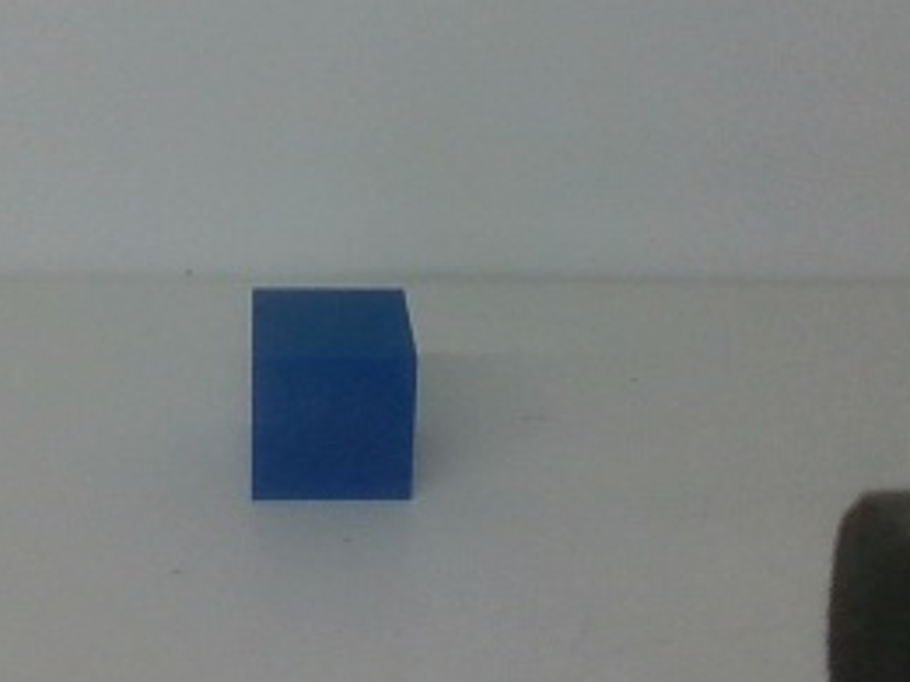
1. What would a ruler say the blue cube seen at (334, 396) is, lengthwise (cm)? Roughly is fine. Leave out the unit.
7
2. To pick up the blue cube seen at (334, 396), how wide is it across (cm)? Roughly is fine. Leave out the unit.
5
